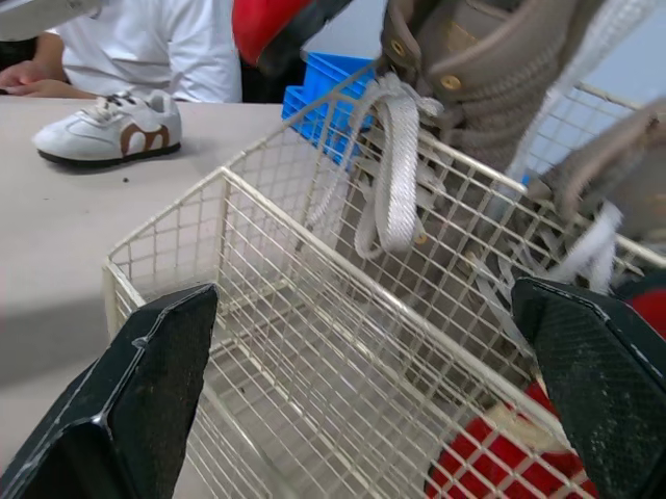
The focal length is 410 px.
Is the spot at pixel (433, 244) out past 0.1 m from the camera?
yep
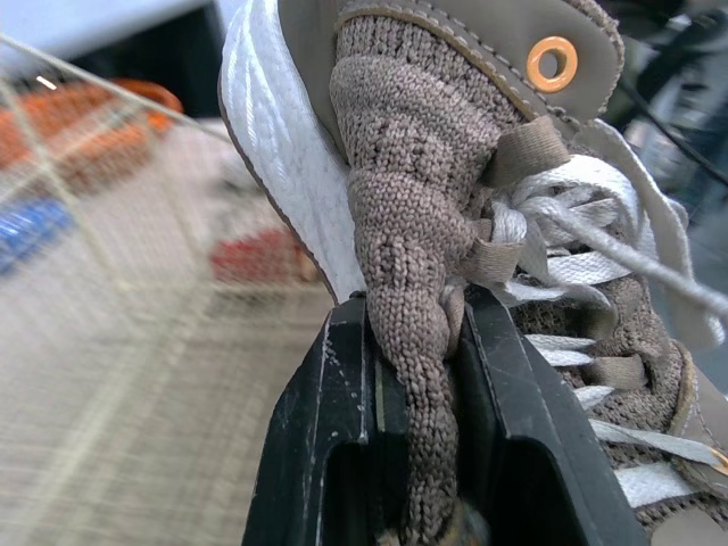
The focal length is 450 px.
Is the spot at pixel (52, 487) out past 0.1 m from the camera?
yep
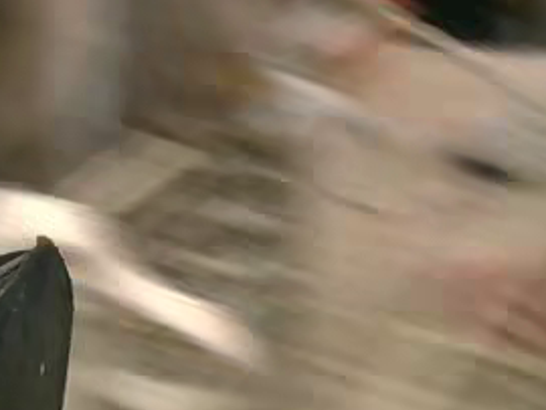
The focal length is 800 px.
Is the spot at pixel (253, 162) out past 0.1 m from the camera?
yep
